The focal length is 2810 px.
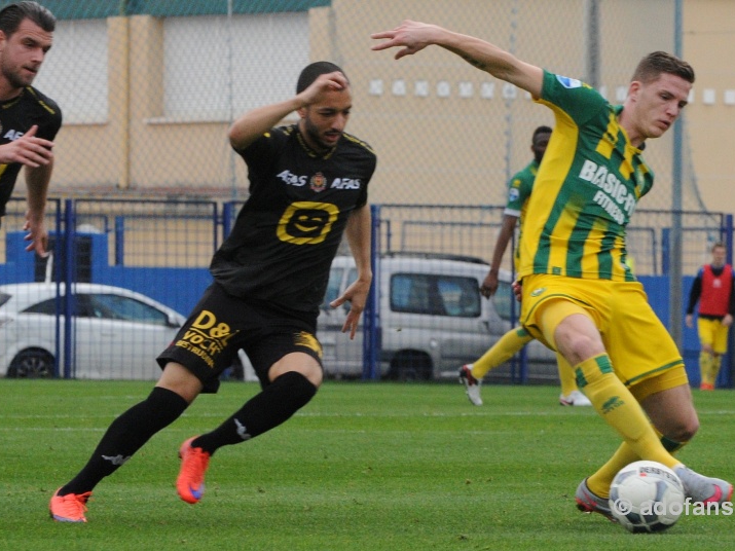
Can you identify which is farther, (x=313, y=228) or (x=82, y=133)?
(x=82, y=133)

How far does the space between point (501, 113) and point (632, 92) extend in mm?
31206

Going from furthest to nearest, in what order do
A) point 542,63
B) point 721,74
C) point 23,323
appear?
point 721,74 > point 542,63 > point 23,323

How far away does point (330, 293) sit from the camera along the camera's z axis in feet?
115

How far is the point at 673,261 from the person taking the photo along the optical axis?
121ft

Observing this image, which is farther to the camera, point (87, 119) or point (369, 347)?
point (87, 119)

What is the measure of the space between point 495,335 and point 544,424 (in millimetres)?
13884

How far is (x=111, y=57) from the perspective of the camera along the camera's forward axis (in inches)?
1718

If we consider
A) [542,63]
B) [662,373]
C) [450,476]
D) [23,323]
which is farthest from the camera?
[542,63]

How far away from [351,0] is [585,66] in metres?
8.53

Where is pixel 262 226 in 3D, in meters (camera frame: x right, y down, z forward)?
(-0.45, -0.21, 11.90)

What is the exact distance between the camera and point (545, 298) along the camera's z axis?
37.9 feet

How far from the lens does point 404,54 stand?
11.2 metres

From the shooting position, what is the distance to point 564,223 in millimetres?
11903

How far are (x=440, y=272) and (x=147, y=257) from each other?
3.86 meters

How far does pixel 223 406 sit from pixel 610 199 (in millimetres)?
12743

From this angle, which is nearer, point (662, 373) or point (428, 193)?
point (662, 373)

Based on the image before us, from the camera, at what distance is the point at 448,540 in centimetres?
1038

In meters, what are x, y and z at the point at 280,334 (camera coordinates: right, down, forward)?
(-0.37, 0.25, 11.79)

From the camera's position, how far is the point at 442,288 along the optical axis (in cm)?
3513

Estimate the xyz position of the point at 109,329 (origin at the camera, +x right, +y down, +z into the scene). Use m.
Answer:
(-3.18, 0.67, 34.61)

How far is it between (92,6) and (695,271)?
33.2 feet

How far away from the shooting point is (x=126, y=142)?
44574mm
